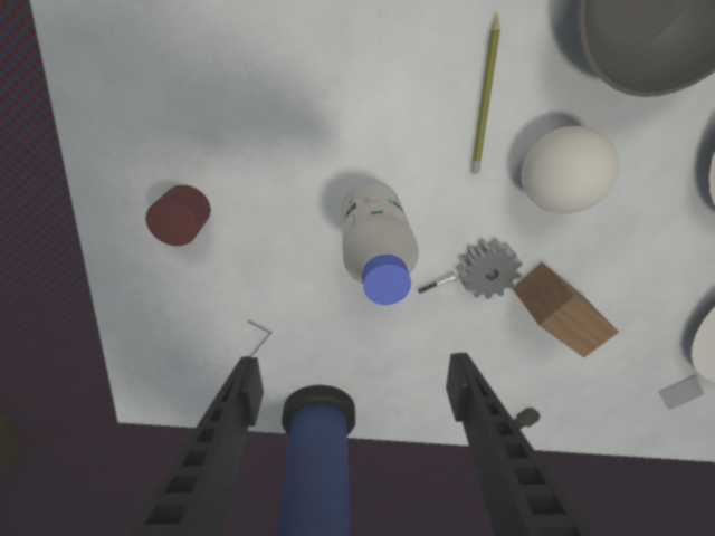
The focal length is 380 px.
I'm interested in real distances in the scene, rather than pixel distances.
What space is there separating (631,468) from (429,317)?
6.917 ft

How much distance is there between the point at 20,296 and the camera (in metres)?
1.182

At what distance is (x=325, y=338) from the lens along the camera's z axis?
1.368ft

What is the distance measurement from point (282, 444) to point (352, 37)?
165.4cm

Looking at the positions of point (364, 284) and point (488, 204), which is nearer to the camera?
point (364, 284)

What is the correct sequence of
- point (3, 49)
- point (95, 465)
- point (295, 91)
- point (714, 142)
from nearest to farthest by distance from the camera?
point (295, 91), point (714, 142), point (3, 49), point (95, 465)

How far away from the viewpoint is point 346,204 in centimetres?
31.2

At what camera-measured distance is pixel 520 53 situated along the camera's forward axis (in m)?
0.286

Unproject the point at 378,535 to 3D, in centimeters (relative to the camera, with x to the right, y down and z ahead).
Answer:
(11.1, 143.5, 204.4)

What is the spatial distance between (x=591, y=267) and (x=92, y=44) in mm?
468

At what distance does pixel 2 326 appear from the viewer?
1236 mm

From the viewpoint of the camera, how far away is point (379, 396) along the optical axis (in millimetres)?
468

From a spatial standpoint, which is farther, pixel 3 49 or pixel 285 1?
pixel 3 49

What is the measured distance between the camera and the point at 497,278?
0.362 meters

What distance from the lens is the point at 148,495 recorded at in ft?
5.742

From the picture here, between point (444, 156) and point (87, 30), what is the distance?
0.906ft

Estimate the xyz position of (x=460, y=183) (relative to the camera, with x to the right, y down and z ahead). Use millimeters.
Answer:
(91, -74, 335)
